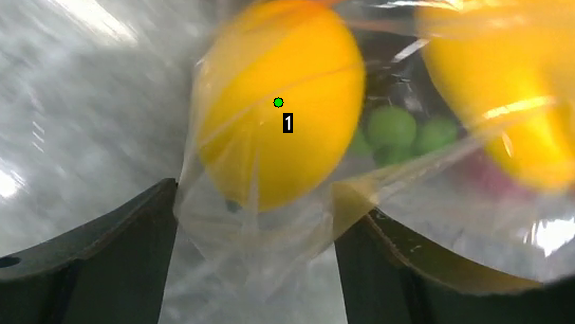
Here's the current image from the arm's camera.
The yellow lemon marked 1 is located 3 centimetres from the end effector's fingertips.
